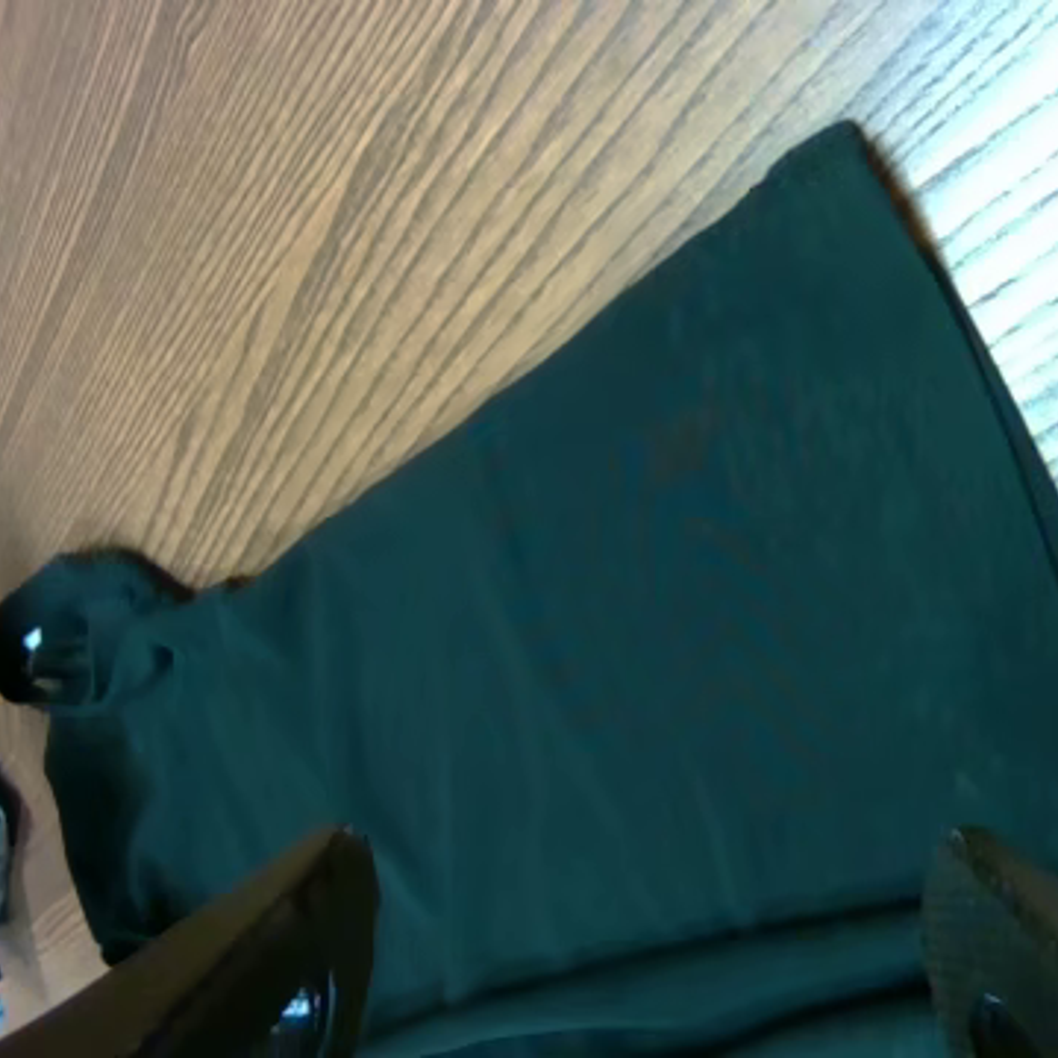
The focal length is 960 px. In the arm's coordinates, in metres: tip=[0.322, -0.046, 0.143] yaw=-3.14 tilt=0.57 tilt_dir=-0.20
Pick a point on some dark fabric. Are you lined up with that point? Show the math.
Dark fabric: at (692, 645)
Going straight down, the gripper lands at: (1002, 502)
Gap right in the picture ≈ -0.081 m
Gap up in the picture ≈ -0.057 m
Picture right, in the arm's axes = (cos(yaw), sin(yaw)) = (cos(-3.14), sin(-3.14)) = (-1.000, -0.002)
Picture up, in the arm's axes = (-sin(yaw), cos(yaw)) = (0.002, -1.000)
Move = gap right * picture right + gap up * picture up = -0.081 * (-1.000, -0.002) + (-0.057) * (0.002, -1.000) = (0.081, 0.057) m
Goal = tip + move = (0.322, -0.046) + (0.081, 0.057) = (0.403, 0.011) m
Length of the move = sqrt(0.081^2 + 0.057^2) = 0.099 m
Lined up (within 0.02 m)? 0.099 >= 0.02, so no
